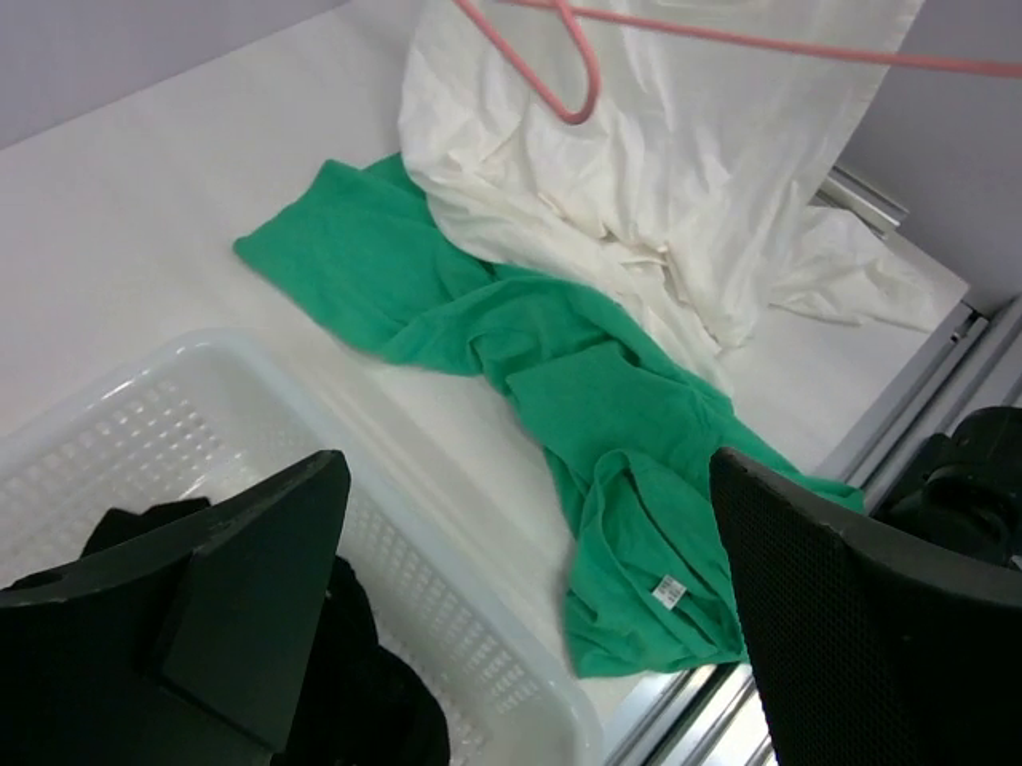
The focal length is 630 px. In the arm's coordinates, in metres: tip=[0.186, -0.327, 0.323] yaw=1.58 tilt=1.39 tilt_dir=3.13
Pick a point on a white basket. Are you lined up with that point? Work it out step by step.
White basket: pixel (203, 418)
Where the gripper would land if lowered straight down: (484, 611)
Offset right in the image ≈ -0.192 m
Offset up in the image ≈ 0.126 m
Image right, in the arm's axes = (cos(yaw), sin(yaw)) = (cos(1.58), sin(1.58)) = (-0.009, 1.000)
Image up, in the arm's axes = (-sin(yaw), cos(yaw)) = (-1.000, -0.009)
Move = offset right × image right + offset up × image up = -0.192 × (-0.009, 1.000) + 0.126 × (-1.000, -0.009) = (-0.124, -0.193) m
New position = tip + move = (0.186, -0.327) + (-0.124, -0.193) = (0.062, -0.520) m
Distance to move = √((-0.124)² + (-0.193)²) = 0.229 m
Lined up (within 0.02 m)? 0.229 ≥ 0.02, so no
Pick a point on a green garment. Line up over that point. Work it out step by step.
Green garment: pixel (629, 430)
Where the gripper would land if lowered straight down: (484, 611)
Offset right in the image ≈ 0.102 m
Offset up in the image ≈ 0.138 m
Image right, in the arm's axes = (cos(yaw), sin(yaw)) = (cos(1.58), sin(1.58)) = (-0.009, 1.000)
Image up, in the arm's axes = (-sin(yaw), cos(yaw)) = (-1.000, -0.009)
Move = offset right × image right + offset up × image up = 0.102 × (-0.009, 1.000) + 0.138 × (-1.000, -0.009) = (-0.139, 0.101) m
New position = tip + move = (0.186, -0.327) + (-0.139, 0.101) = (0.047, -0.226) m
Distance to move = √((-0.139)² + 0.101²) = 0.172 m
Lined up already (within 0.02 m)? 0.172 ≥ 0.02, so no
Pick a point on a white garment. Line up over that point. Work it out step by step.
White garment: pixel (665, 203)
Where the gripper would land if lowered straight down: (484, 611)
Offset right in the image ≈ 0.139 m
Offset up in the image ≈ 0.332 m
Image right, in the arm's axes = (cos(yaw), sin(yaw)) = (cos(1.58), sin(1.58)) = (-0.009, 1.000)
Image up, in the arm's axes = (-sin(yaw), cos(yaw)) = (-1.000, -0.009)
Move = offset right × image right + offset up × image up = 0.139 × (-0.009, 1.000) + 0.332 × (-1.000, -0.009) = (-0.333, 0.136) m
New position = tip + move = (0.186, -0.327) + (-0.333, 0.136) = (-0.147, -0.191) m
Distance to move = √((-0.333)² + 0.136²) = 0.360 m
Lined up already (within 0.02 m)? 0.360 ≥ 0.02, so no
